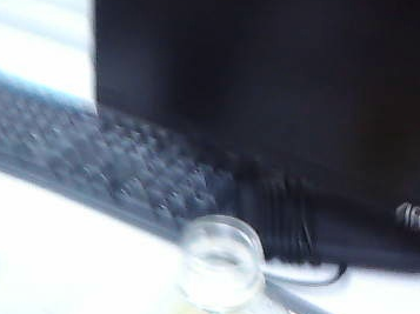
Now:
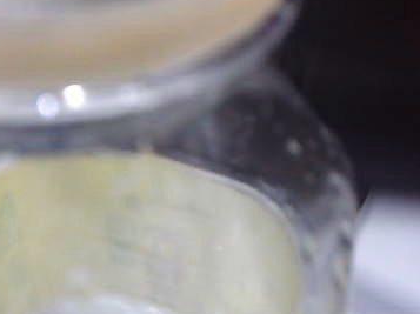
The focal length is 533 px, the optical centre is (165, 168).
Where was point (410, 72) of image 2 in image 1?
[367, 180]
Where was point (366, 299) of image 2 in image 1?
out of view
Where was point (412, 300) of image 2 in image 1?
out of view
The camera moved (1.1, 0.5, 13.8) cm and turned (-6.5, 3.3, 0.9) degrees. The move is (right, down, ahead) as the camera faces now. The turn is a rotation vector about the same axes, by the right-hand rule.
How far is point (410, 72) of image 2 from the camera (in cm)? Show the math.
Same point in image 1: (367, 180)
Lens distortion: small
With the camera's turn undone = (367, 180) rotated by (6.5, -3.3, -0.9) degrees = (333, 117)
Shift in x = 333 - 410 = -77 px
Pixels from centre = 333 - 165 = 168 px
Depth = (focal length * move right - pixels from centre * move ahead) / shift = (533 * 1.1 - 168 * 13.8) / (-77) = (586.3 - 2318.4) / (-77) = -1732.1 / (-77) = 22.5 cm
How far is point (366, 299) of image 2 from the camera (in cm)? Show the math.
Same point in image 1: out of view, so can't triangulate
Estimated depth ≈ 26.1 cm
